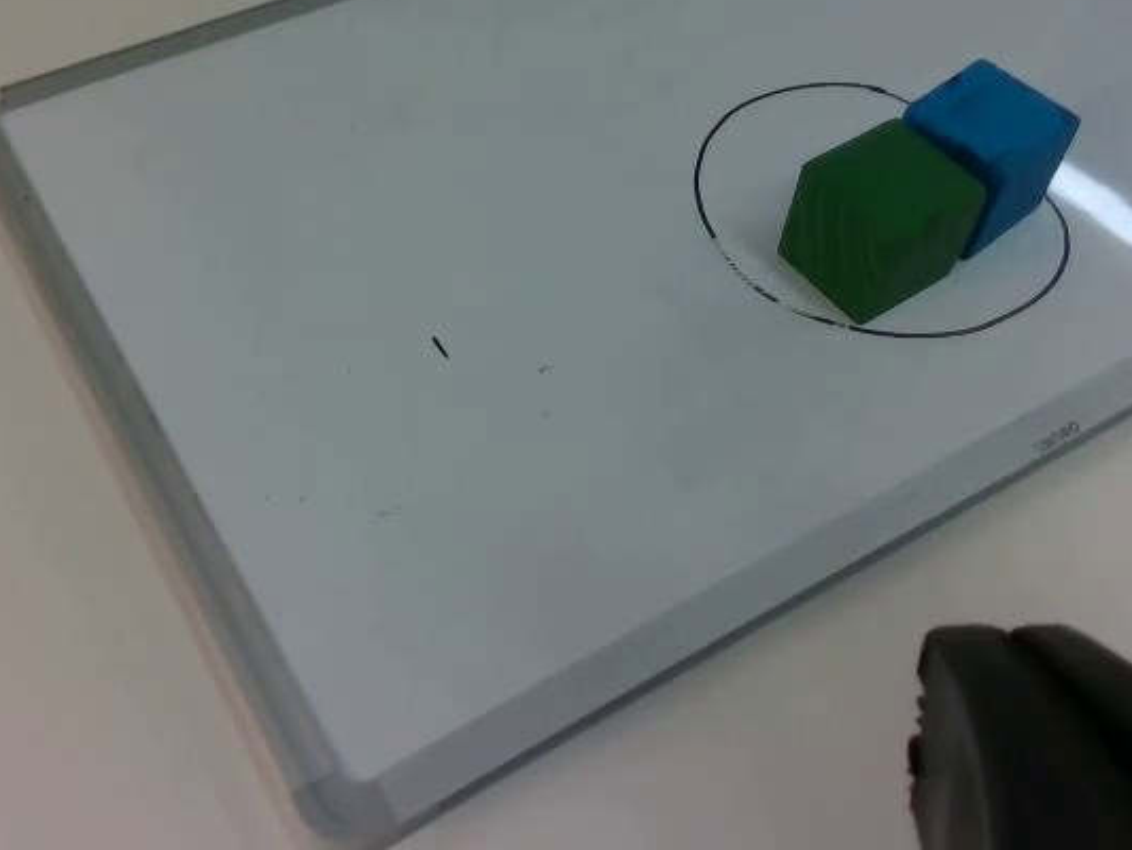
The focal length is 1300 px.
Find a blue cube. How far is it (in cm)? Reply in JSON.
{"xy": [995, 139], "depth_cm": 50.4}
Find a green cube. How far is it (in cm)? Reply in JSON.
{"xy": [878, 215], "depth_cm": 48.0}
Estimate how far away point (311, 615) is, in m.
0.429
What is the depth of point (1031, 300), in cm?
52.2
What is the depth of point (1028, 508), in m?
0.462
